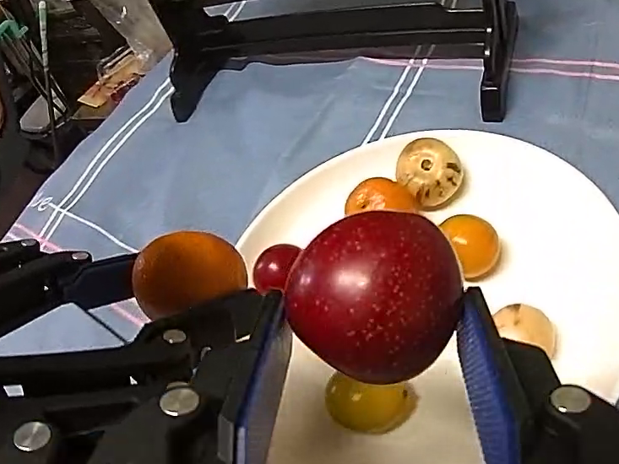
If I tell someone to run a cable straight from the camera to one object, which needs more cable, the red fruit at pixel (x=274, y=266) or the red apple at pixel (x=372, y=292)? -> the red fruit
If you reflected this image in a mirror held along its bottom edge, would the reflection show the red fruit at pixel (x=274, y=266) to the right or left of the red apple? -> left
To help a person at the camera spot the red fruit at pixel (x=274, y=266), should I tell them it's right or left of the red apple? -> left
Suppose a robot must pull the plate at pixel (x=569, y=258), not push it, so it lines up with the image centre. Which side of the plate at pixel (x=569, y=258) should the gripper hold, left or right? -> left
